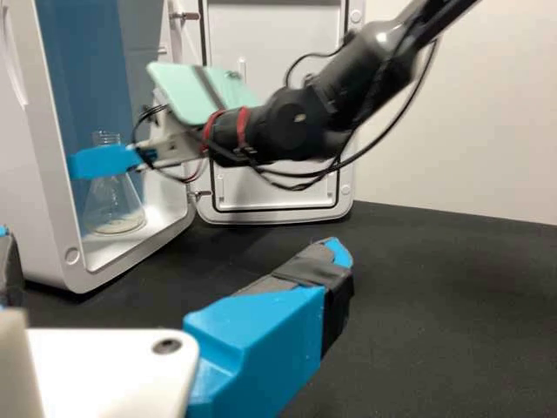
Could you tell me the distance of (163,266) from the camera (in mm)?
519

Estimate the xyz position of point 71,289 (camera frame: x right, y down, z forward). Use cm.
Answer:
(-21.9, 8.5, 42.1)

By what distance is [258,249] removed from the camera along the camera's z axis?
571 millimetres

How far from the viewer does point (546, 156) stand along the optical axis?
0.667m

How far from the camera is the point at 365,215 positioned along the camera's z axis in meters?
0.702

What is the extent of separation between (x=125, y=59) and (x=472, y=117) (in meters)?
0.587

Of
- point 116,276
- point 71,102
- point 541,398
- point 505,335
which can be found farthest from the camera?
point 71,102

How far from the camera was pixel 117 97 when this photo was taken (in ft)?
1.955

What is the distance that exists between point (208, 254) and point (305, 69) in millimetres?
312

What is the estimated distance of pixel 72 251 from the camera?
1.371ft

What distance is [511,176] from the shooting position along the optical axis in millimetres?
696

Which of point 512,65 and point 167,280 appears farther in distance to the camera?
point 512,65

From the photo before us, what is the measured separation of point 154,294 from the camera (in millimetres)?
455

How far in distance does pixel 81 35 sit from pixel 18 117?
0.284 meters

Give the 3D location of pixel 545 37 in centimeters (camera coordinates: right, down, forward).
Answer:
(43.2, -27.9, 63.5)

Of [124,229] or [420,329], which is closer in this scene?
[420,329]

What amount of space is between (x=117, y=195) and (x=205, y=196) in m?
0.138

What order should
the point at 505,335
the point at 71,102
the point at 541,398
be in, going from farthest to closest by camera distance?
the point at 71,102 > the point at 505,335 > the point at 541,398

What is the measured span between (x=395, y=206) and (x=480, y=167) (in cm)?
16.1

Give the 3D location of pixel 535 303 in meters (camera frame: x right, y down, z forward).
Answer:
(0.288, 0.103, 0.439)

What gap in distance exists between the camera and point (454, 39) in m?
0.683

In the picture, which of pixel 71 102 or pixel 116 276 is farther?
pixel 71 102

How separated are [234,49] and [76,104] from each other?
10.70 inches
